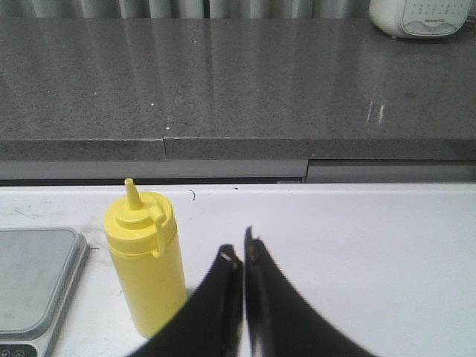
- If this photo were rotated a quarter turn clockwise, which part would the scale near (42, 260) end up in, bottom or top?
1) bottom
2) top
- 2
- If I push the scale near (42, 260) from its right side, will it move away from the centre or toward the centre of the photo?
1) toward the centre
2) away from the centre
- 2
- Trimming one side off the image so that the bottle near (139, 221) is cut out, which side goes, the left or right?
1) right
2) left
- 2
